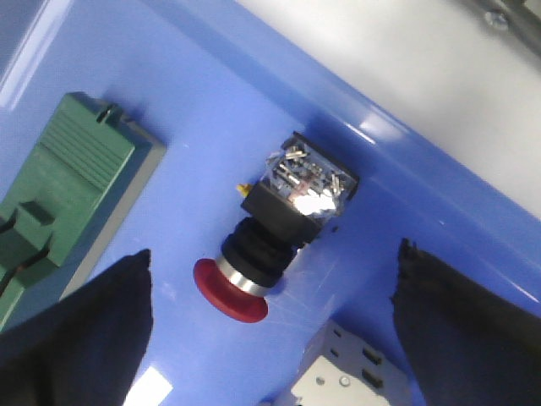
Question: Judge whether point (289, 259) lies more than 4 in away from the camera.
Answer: Yes.

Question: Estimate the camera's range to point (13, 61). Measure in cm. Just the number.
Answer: 22.8

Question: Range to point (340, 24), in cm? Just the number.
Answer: 19.0

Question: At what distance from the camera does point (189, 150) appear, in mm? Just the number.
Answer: 208

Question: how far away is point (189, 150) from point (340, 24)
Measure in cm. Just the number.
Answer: 9.3

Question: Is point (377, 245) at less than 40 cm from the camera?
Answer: Yes.

